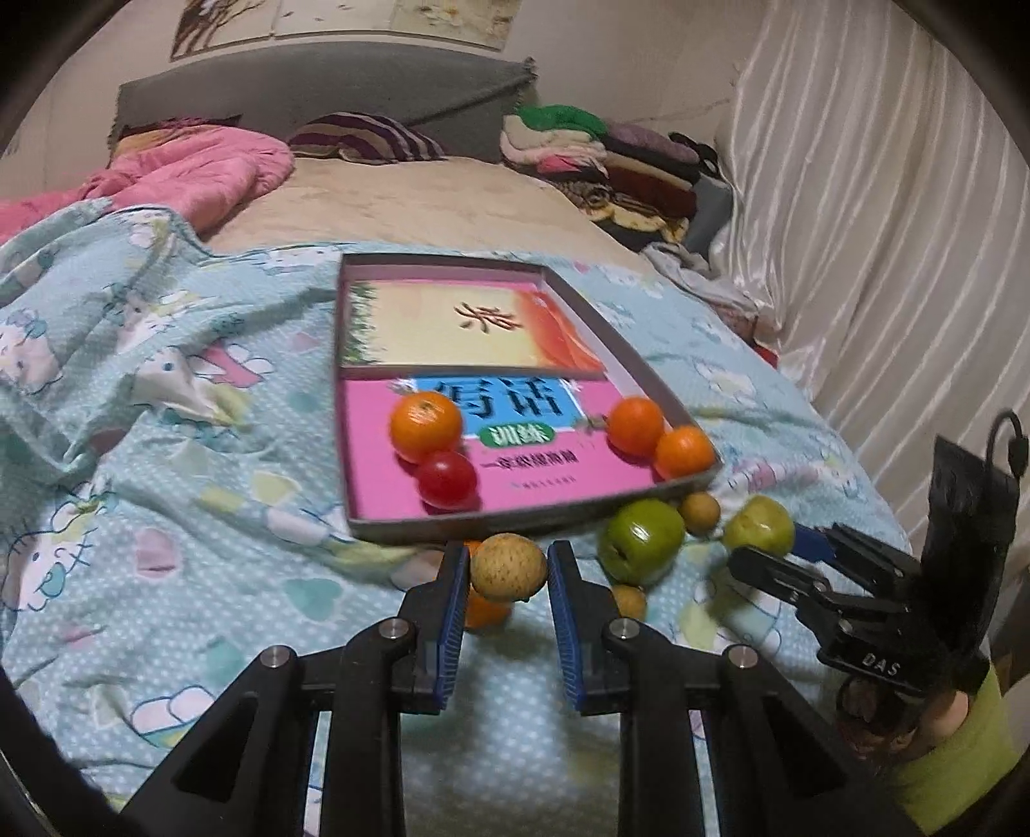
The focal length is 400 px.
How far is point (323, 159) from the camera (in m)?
1.016
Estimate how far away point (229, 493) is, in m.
0.144
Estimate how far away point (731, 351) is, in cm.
46.1
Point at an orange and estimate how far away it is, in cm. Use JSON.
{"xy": [423, 420], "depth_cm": 19.2}
